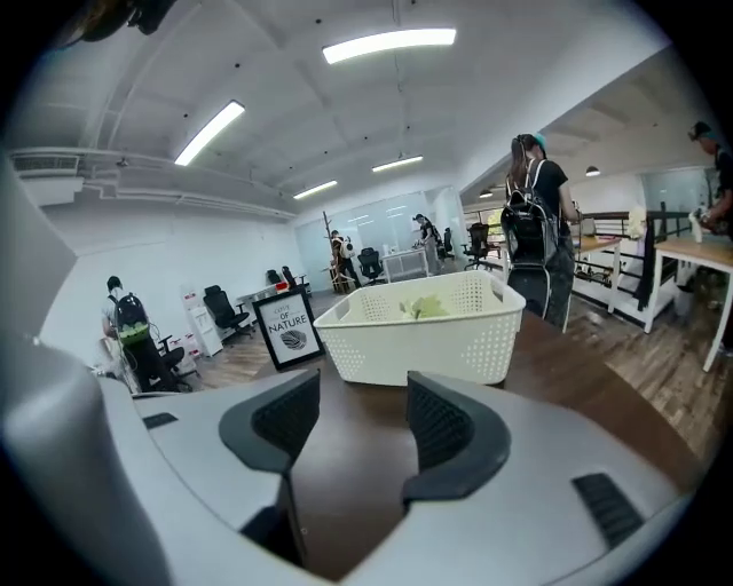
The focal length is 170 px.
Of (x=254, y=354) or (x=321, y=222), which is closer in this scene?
(x=254, y=354)

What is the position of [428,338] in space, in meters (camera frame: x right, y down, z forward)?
(0.096, 0.072, 0.241)

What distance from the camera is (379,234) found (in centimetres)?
487.5

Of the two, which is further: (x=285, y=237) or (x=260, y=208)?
(x=285, y=237)

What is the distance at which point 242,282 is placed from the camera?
142.72 inches

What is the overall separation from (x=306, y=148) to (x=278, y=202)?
80.91 inches

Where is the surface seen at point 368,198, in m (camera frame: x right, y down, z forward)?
(0.137, -2.680, 4.773)

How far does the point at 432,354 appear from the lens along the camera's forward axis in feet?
0.812

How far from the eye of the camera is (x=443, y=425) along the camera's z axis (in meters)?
0.059

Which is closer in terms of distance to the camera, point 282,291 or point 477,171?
point 282,291

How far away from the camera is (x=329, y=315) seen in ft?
1.232

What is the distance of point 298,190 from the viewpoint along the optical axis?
16.039 feet

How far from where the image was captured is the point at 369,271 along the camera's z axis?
4.399 metres

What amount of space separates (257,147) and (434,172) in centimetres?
451.9

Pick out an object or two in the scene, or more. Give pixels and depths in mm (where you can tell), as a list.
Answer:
- flowers (426, 307)
- basket (481, 333): 210 mm

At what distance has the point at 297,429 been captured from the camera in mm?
69

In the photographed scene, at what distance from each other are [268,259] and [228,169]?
2546mm

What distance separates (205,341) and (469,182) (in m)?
6.608
